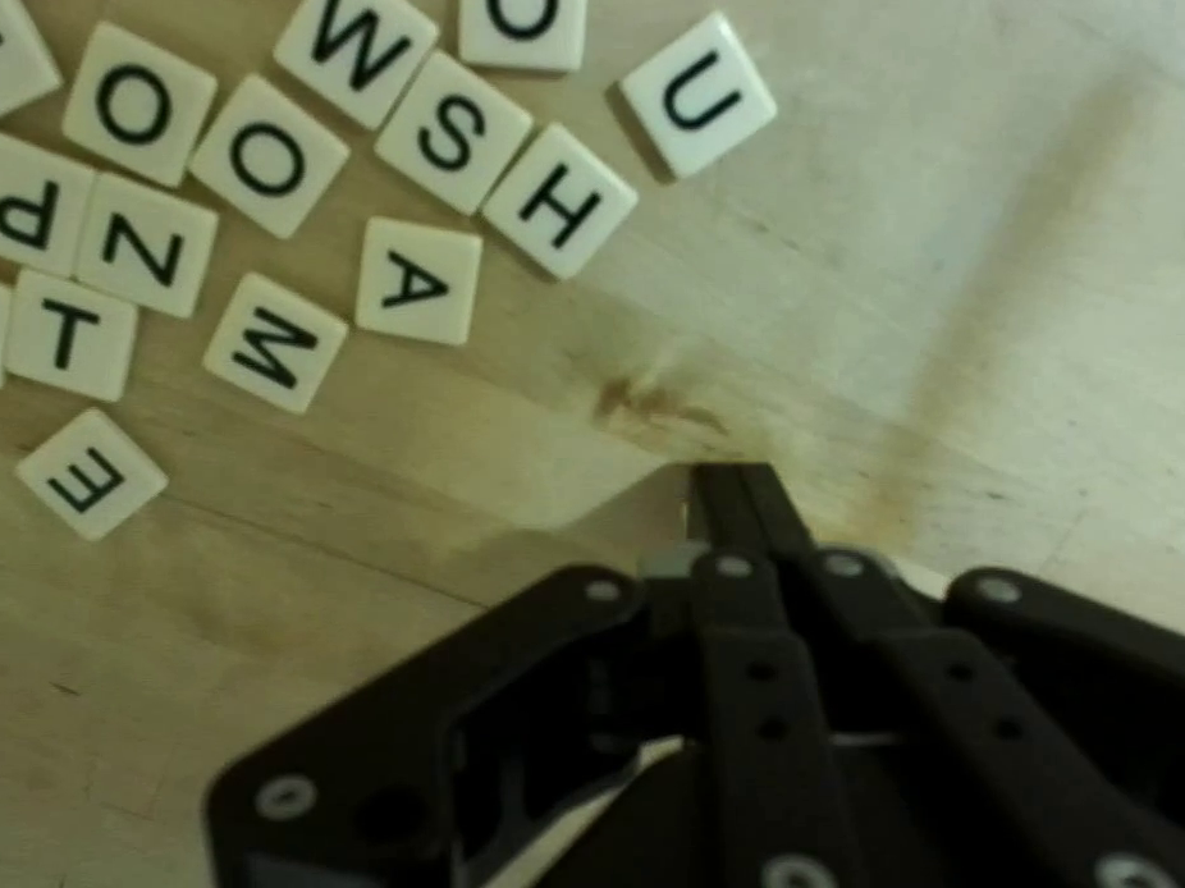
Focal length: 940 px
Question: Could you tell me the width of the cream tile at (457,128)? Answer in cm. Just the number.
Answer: 1.9

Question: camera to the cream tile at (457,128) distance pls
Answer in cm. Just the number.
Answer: 14.6

